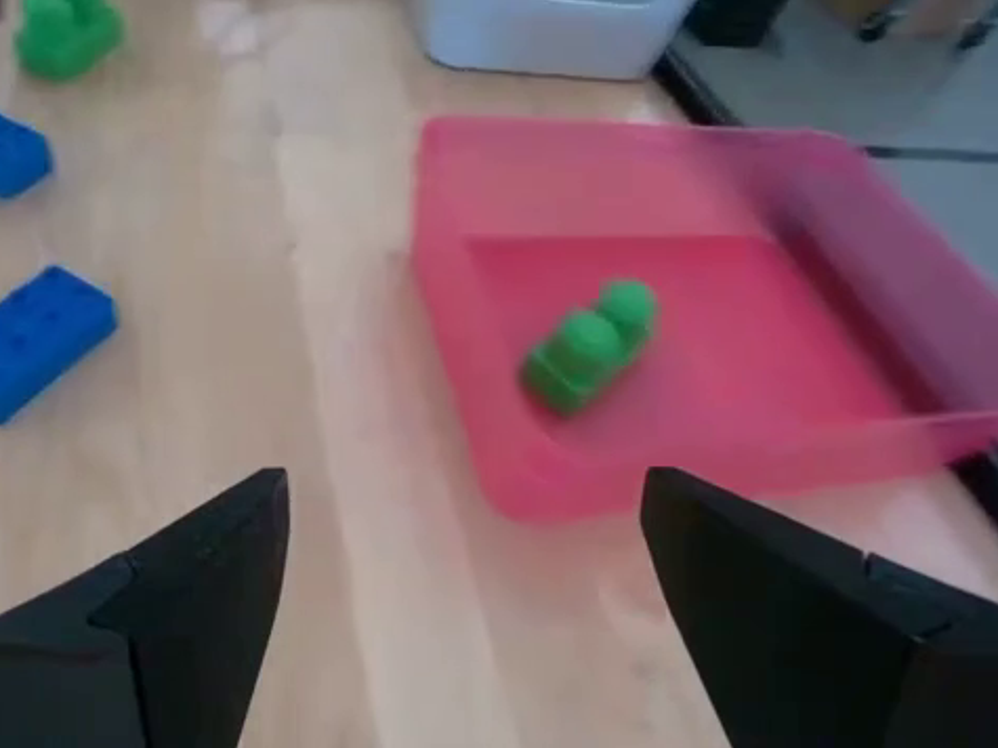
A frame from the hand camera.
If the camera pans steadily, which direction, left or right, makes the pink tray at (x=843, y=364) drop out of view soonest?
Left.

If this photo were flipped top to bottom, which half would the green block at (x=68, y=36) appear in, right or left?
Left.

